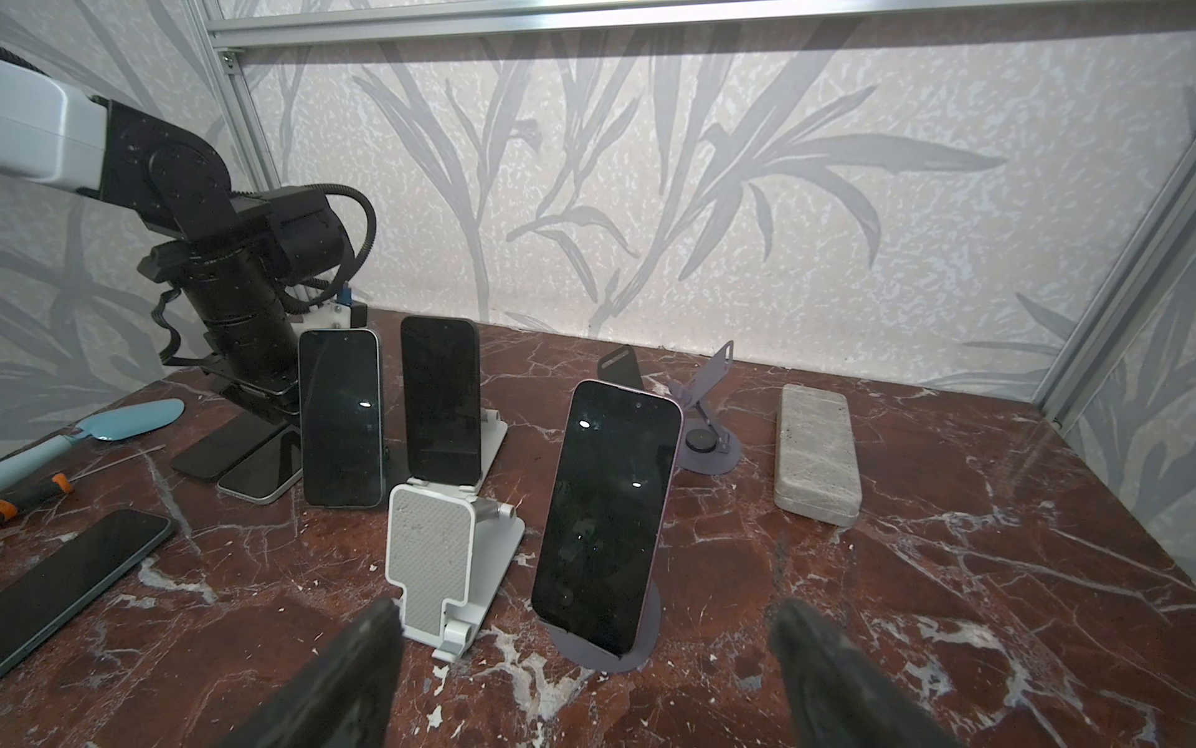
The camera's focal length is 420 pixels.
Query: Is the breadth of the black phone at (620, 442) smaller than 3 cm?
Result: Nope.
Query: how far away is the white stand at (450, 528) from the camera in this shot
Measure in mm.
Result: 275 mm.
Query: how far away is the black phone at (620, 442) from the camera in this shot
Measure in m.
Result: 0.254 m.
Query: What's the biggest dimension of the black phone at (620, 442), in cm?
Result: 14.4 cm.
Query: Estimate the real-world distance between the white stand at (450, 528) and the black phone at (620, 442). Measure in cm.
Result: 12.4 cm.
